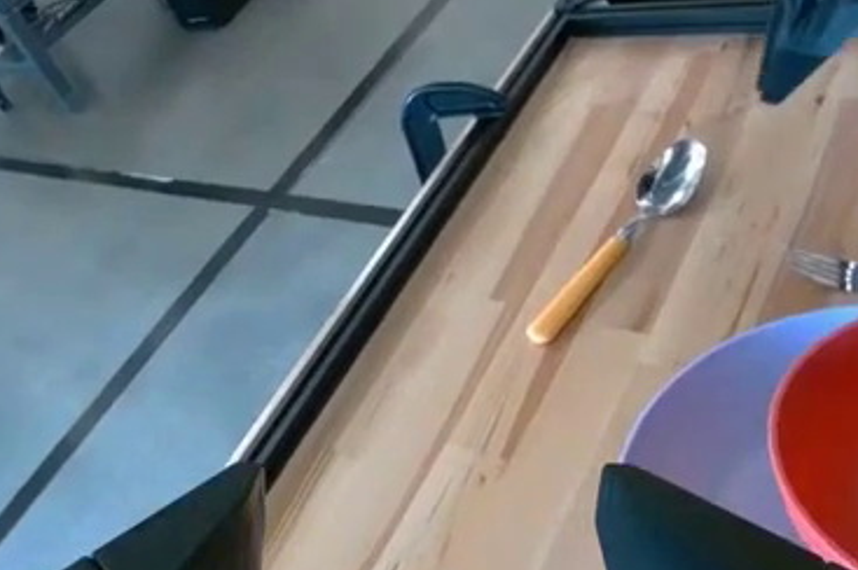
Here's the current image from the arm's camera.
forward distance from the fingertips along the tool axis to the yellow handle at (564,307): 15 inches.
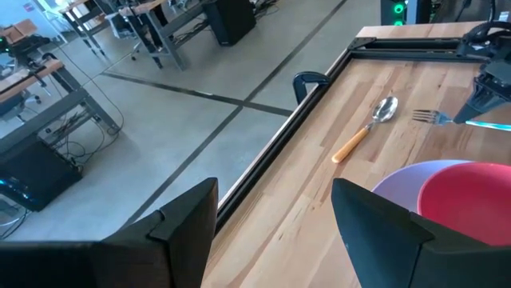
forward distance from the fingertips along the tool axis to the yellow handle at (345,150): 15 inches.
